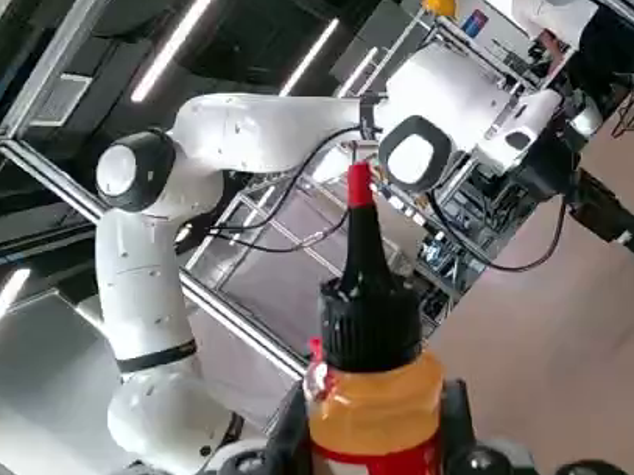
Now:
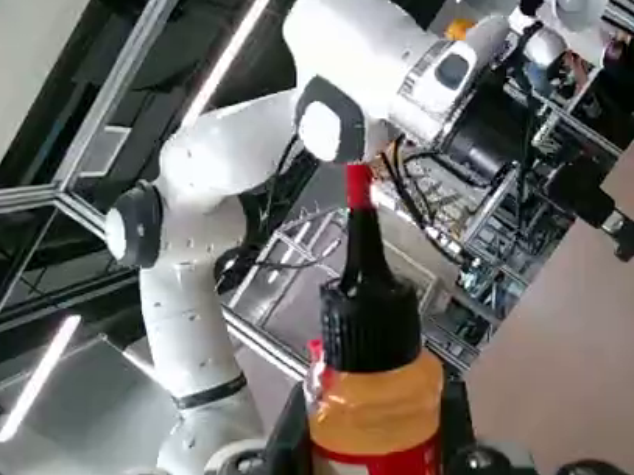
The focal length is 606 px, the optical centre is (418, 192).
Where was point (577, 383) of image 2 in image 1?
[536, 363]
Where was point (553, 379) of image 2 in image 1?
[513, 356]
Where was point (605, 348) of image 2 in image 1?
[567, 328]
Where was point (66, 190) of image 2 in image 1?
[14, 138]
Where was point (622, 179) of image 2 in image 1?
[592, 160]
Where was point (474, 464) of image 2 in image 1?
on the gripper
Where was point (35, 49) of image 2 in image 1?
out of view
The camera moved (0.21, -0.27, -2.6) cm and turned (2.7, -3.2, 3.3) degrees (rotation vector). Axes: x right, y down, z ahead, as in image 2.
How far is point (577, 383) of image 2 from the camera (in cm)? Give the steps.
Same point in image 1: (536, 363)
Lens distortion: small
With the camera's turn undone = (536, 363) rotated by (-2.7, 3.2, -3.3) degrees = (584, 388)
Parallax in x = 584 - 577 = 7 px, too small to triangulate
Estimated depth ≈ 76.4 cm
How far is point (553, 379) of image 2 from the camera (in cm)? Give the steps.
Same point in image 1: (513, 356)
Lens distortion: small
With the camera's turn undone = (513, 356) rotated by (-2.7, 3.2, -3.3) degrees = (560, 382)
Parallax in x = 560 - 553 = 7 px, too small to triangulate
Estimated depth ≈ 85.0 cm
